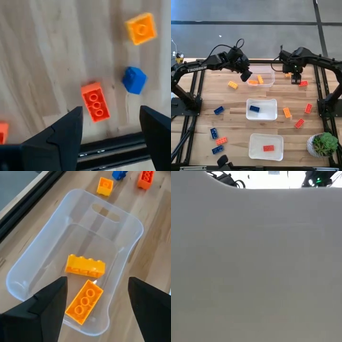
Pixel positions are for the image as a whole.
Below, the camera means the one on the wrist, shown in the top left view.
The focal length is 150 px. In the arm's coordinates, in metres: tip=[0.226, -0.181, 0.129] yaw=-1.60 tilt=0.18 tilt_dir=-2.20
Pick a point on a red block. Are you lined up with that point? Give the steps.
Red block: pixel (95, 101)
Going straight down, the gripper lands at: (90, 57)
Error right in the image ≈ 0.003 m
Error up in the image ≈ -0.068 m
Image right, in the arm's axes = (cos(yaw), sin(yaw)) = (cos(-1.60), sin(-1.60)) = (-0.029, -1.000)
Image up, in the arm's axes = (-sin(yaw), cos(yaw)) = (1.000, -0.029)
Move = error right × image right + error up × image up = 0.003 × (-0.029, -1.000) + (-0.068) × (1.000, -0.029) = (-0.068, -0.001) m
Target = tip + move = (0.226, -0.181) + (-0.068, -0.001) = (0.158, -0.182) m
Length of the move = √((-0.068)² + (-0.001)²) = 0.068 m
Lined up (within 0.02 m)? 0.068 ≥ 0.02, so no
